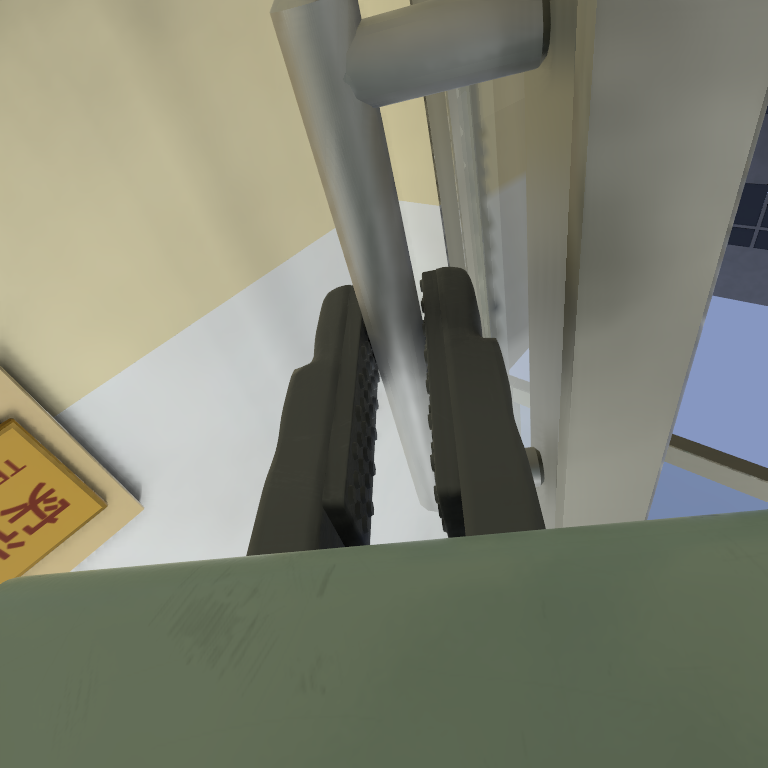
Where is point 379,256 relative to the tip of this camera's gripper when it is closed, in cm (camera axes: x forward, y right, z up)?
(-4.8, -0.5, -1.2)

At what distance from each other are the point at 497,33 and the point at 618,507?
3.86 inches

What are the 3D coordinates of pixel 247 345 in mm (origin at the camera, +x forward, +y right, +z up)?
(558, -161, 45)

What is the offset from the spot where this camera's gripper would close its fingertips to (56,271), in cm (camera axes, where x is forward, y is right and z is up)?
(26.4, -27.7, 6.0)

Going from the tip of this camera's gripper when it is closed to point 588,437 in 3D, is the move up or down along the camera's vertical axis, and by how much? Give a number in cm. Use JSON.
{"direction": "down", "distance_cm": 4.5}

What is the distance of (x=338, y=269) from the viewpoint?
0.623 meters

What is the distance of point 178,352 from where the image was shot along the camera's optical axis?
1.633 ft

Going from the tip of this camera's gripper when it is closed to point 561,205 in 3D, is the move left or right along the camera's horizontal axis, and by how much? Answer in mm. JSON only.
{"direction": "right", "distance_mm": 21}

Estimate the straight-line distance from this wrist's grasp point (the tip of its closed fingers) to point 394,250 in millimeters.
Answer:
49

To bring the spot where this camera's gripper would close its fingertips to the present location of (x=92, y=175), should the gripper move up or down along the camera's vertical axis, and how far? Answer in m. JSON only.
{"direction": "up", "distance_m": 0.138}

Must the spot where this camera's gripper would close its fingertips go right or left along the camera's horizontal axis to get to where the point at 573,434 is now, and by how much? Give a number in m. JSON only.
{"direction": "right", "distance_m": 0.033}

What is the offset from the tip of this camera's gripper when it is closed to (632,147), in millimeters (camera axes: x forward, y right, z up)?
(-73, 26, -5)

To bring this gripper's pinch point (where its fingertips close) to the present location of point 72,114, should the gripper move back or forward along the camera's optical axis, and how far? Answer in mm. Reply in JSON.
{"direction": "forward", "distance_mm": 237}

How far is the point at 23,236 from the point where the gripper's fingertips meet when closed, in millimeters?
383

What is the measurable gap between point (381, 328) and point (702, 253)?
0.053m

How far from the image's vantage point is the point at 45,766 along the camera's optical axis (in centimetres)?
3.6

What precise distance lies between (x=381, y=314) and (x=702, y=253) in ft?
0.169

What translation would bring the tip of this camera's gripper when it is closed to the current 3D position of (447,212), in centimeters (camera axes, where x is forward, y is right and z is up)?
(44.5, 7.3, 17.5)

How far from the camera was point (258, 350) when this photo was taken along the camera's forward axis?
572mm

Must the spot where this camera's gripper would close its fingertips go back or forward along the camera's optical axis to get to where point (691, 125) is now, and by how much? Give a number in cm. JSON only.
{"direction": "back", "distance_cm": 7.5}
